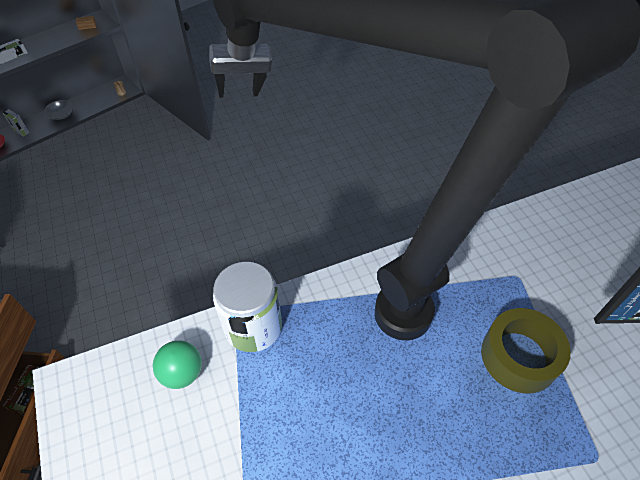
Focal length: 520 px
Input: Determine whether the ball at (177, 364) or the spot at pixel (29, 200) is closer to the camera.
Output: ball at (177, 364)
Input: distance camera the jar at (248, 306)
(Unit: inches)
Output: 26.6
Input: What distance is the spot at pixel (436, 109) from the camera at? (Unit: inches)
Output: 86.4
